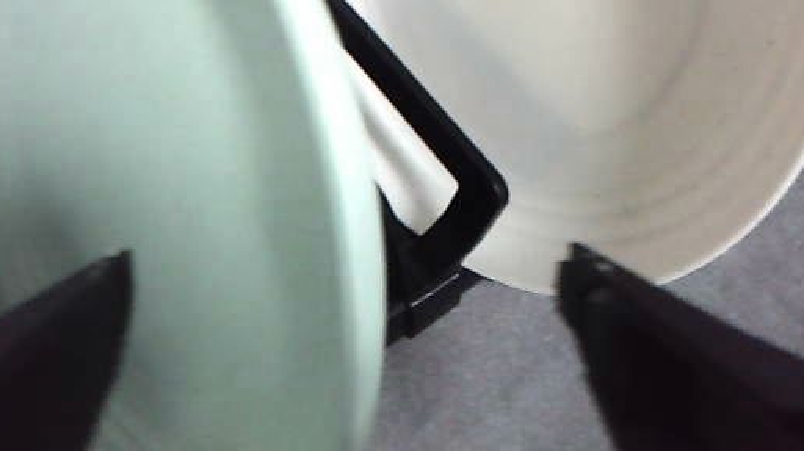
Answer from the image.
Input: Which way to the green plate at pixel [118, 126] from the tool tip, left or right?
Output: left
Input: What translation, sideways and vertical only, points the jaws at the white plate at pixel [571, 16] in inches? Use signs: + is right and up.
Output: [2.7, 1.1]
Input: Robot self-check: advance 1 inch in gripper direction; still short of the green plate at pixel [118, 126]? (Y/N)
Output: Y
Input: Camera-to-white plate at pixel [571, 16] range in inches?
Output: 8.6
